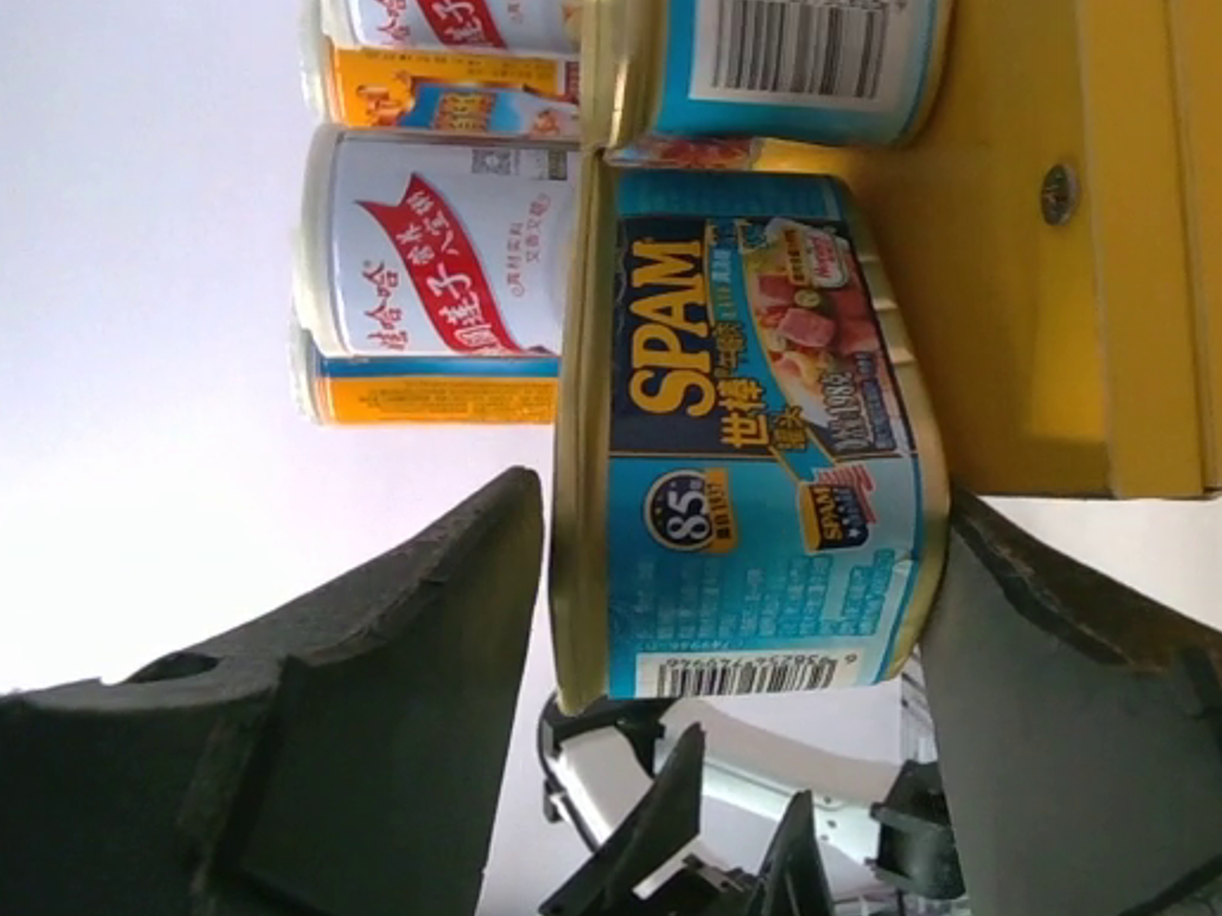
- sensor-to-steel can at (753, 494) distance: 121 mm
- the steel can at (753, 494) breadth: 52 mm
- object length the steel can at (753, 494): 85 mm
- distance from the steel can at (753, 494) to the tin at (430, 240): 153 mm
